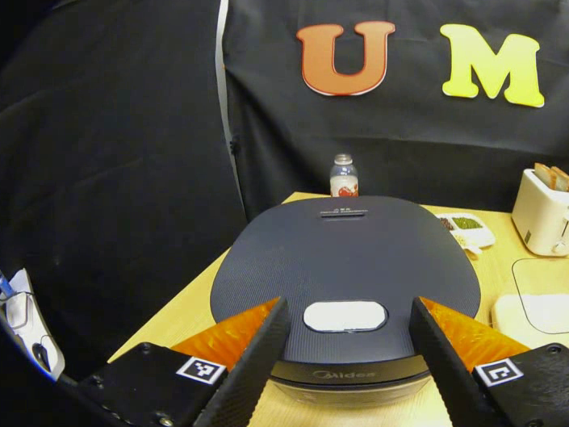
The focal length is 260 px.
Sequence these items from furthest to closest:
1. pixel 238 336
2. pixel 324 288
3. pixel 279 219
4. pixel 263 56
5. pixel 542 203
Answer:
pixel 263 56
pixel 542 203
pixel 279 219
pixel 324 288
pixel 238 336

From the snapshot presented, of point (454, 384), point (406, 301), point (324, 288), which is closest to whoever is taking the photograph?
point (454, 384)

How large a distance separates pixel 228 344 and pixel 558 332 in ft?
1.301

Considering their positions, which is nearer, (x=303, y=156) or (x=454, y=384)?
(x=454, y=384)

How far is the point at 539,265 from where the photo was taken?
301 mm

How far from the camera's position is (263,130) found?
33.55 inches

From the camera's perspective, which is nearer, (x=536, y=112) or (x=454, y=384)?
(x=454, y=384)

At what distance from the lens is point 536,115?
417 millimetres

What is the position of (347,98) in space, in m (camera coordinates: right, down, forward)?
(0.168, -0.392, 0.682)

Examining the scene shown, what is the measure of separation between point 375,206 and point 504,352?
21.6cm

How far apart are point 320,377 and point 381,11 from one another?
924 millimetres

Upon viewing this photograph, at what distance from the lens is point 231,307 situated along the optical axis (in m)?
0.165

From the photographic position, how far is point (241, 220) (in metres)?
1.018

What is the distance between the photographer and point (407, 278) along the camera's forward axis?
159 millimetres

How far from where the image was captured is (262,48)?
711 millimetres

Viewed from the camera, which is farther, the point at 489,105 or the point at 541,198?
the point at 489,105

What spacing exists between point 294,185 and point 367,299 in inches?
30.18

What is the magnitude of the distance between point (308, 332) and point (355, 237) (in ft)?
0.357

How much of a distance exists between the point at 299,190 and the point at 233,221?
0.965 ft

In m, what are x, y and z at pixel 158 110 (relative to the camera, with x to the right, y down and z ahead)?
(-0.421, -0.342, 0.679)

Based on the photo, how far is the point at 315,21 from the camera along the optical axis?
2.004ft

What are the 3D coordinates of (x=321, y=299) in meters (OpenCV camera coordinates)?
(0.021, 0.064, 0.159)

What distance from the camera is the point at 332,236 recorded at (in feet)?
0.735
